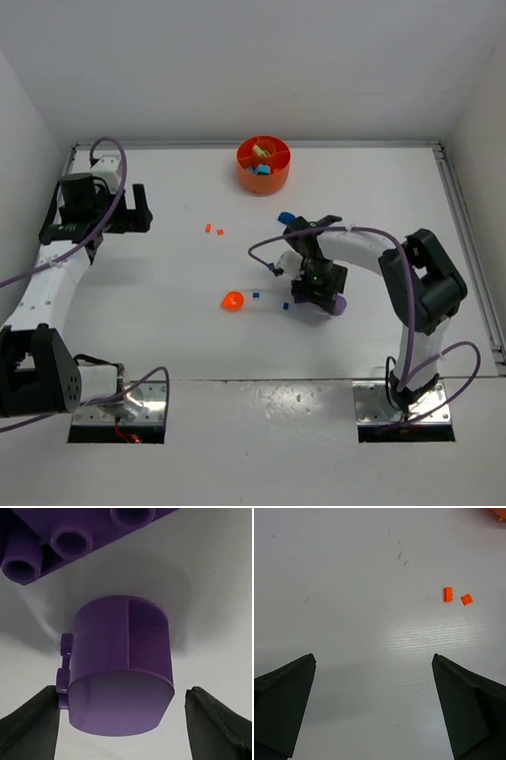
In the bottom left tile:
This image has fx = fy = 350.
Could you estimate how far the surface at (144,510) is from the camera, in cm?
About 7 centimetres

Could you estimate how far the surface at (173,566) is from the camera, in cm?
About 11 centimetres

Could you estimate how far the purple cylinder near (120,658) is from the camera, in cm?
About 11 centimetres

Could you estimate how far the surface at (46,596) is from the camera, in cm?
About 13 centimetres

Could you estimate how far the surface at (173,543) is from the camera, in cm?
About 11 centimetres

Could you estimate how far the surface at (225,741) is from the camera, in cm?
About 9 centimetres

